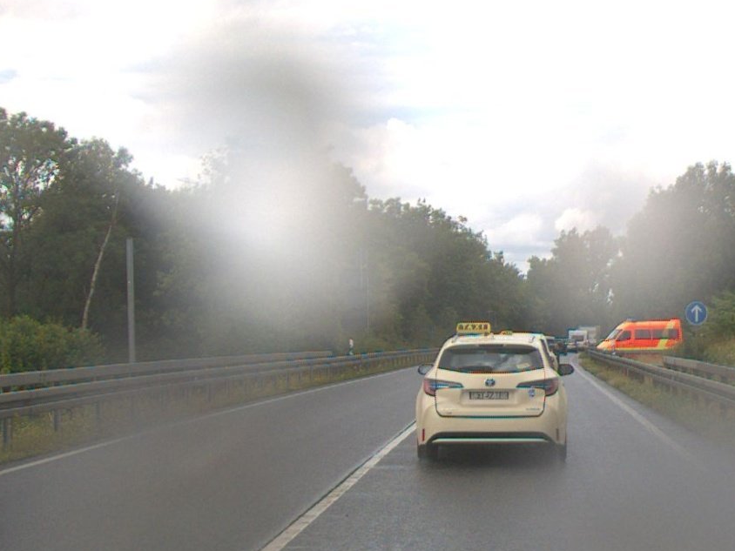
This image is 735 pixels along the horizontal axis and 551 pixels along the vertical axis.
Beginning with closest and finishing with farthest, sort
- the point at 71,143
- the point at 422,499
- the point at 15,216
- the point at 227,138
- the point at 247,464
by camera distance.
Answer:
the point at 422,499, the point at 247,464, the point at 227,138, the point at 15,216, the point at 71,143

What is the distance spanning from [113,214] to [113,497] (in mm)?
62986

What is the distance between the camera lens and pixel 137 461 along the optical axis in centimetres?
1663

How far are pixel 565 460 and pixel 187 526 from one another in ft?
18.0

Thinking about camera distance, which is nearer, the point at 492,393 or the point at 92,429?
the point at 492,393

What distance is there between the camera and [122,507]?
12.4 m

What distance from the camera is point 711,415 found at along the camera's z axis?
73.3 ft

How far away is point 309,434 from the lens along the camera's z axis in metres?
20.5

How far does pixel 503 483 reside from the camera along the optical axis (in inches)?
552

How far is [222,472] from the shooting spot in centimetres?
1536

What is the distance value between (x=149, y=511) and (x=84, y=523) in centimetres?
78

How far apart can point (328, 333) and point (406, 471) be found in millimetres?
51665

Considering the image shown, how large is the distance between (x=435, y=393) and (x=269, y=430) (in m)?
6.44

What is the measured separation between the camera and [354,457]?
55.3 ft

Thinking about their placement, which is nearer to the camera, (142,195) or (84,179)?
(84,179)

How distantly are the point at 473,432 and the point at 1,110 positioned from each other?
58.0m

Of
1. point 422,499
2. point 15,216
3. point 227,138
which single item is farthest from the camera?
point 15,216

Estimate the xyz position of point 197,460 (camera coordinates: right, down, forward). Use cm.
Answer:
(-197, 207, 1681)

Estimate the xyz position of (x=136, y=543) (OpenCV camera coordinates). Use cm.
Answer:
(-165, 184, 1036)

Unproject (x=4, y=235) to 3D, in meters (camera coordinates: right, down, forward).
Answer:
(-16.49, -1.72, 67.42)

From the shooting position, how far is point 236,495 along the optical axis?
13388mm

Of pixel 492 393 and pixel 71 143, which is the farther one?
pixel 71 143

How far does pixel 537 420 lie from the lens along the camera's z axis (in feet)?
50.1
